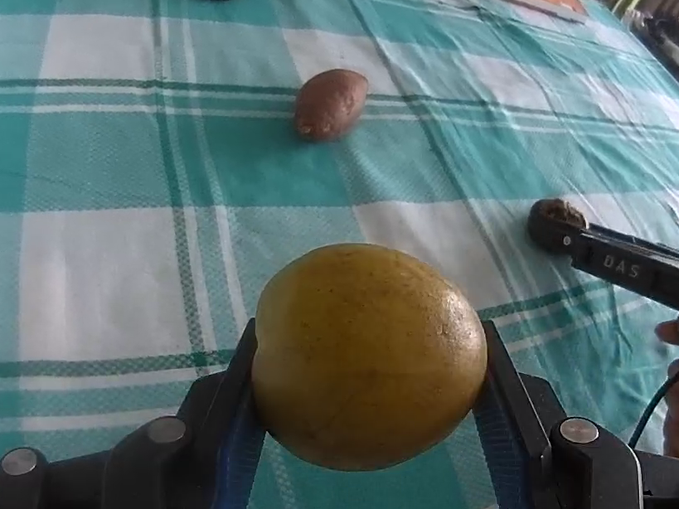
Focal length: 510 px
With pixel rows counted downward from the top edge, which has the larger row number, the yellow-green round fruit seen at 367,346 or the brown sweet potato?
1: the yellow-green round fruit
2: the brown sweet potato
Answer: 1: the yellow-green round fruit
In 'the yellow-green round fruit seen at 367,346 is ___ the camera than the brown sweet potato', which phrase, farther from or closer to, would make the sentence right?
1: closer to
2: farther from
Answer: 1: closer to
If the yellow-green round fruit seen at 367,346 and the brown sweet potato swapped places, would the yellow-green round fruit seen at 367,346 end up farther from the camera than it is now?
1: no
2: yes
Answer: 2: yes
